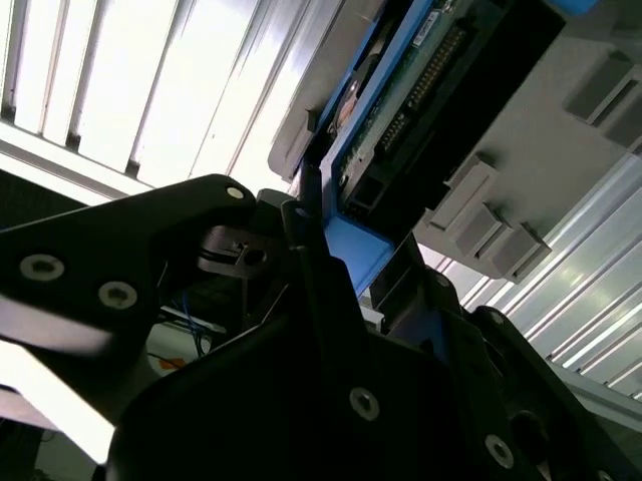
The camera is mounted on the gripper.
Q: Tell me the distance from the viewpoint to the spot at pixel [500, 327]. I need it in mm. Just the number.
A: 112
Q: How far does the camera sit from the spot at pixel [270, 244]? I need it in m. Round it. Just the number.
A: 0.11
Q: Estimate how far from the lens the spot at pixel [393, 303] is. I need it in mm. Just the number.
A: 125
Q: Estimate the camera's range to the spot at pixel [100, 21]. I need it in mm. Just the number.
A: 224
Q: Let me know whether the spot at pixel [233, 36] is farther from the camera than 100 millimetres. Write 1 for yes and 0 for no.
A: 1
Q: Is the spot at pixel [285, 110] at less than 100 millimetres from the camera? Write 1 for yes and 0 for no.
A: 0
